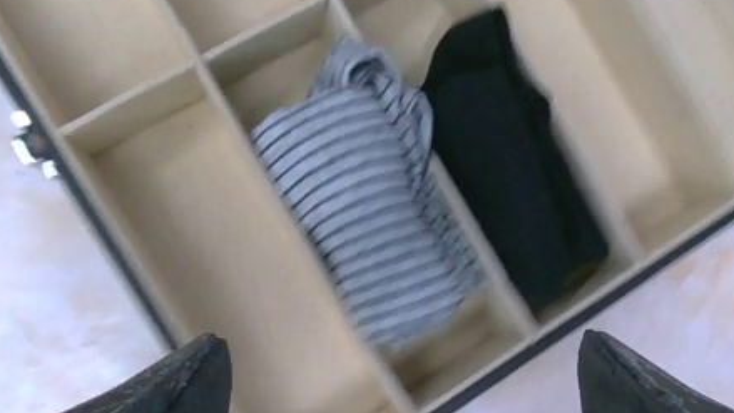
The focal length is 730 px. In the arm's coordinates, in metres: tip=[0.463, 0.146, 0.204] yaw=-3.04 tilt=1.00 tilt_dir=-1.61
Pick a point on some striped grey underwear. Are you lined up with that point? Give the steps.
Striped grey underwear: pixel (343, 142)
Spot straight below the gripper: (325, 336)
Gap right in the image ~ -0.001 m
Gap up in the image ~ 0.071 m
Image right, in the arm's axes = (cos(yaw), sin(yaw)) = (cos(-3.04), sin(-3.04)) = (-0.995, -0.101)
Image up, in the arm's axes = (-sin(yaw), cos(yaw)) = (0.101, -0.995)
Move = gap right * image right + gap up * image up = -0.001 * (-0.995, -0.101) + 0.071 * (0.101, -0.995) = (0.008, -0.071) m
New position = tip + move = (0.463, 0.146) + (0.008, -0.071) = (0.471, 0.075) m
Distance to move = sqrt(0.008**2 + (-0.071)**2) = 0.071 m
Lined up (within 0.02 m)? 0.071 >= 0.02, so no
